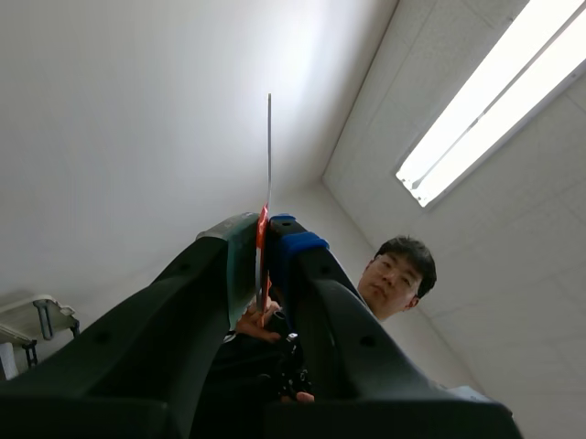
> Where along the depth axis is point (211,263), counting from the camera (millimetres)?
90 millimetres
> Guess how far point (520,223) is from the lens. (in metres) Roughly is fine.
1.50 metres
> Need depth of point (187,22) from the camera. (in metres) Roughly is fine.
1.06 metres
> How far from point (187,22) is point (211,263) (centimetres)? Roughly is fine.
118 centimetres
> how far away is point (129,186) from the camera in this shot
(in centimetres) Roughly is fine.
151 centimetres
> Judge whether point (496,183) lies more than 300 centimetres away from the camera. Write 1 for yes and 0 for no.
0
